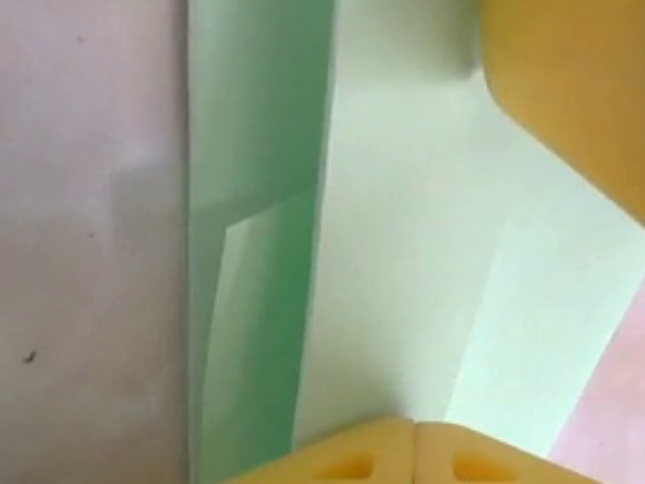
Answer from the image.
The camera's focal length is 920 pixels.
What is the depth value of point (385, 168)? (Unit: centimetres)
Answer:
10.2 cm
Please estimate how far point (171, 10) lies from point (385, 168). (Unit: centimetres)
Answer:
3.0 cm
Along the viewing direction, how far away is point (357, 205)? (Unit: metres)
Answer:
0.100 m
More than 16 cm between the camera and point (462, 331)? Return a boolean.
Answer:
False
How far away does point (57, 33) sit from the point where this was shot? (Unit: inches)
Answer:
3.1 in
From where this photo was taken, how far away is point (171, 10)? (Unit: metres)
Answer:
0.085 m
